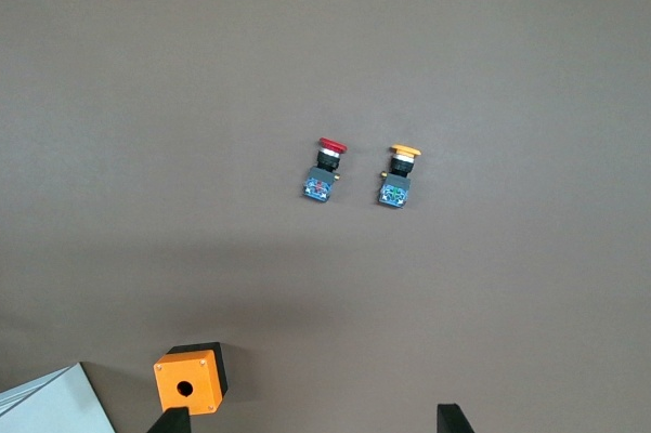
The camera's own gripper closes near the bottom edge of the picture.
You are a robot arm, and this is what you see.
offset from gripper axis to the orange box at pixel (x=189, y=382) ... Left: 18.7 cm / down: 14.5 cm.
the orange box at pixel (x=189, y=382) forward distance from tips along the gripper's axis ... 37.4 cm.
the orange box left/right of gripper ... Left.
